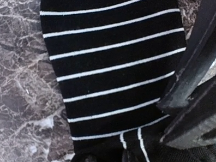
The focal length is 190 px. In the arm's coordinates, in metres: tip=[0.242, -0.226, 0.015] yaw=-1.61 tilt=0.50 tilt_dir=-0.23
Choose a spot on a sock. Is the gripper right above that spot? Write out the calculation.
Sock: at (109, 38)
Where the gripper would land: (109, 157)
Gap right in the image: about 0.003 m
Gap up in the image: about 0.063 m
Image right, in the arm's axes = (cos(yaw), sin(yaw)) = (cos(-1.61), sin(-1.61)) = (-0.039, -0.999)
Image up, in the arm's axes = (-sin(yaw), cos(yaw)) = (0.999, -0.039)
Move = gap right * image right + gap up * image up = 0.003 * (-0.039, -0.999) + 0.063 * (0.999, -0.039) = (0.063, -0.005) m
Target = tip + move = (0.242, -0.226) + (0.063, -0.005) = (0.305, -0.231) m
Distance to move = sqrt(0.063^2 + (-0.005)^2) = 0.063 m
Lined up (within 0.02 m)? 0.063 >= 0.02, so no
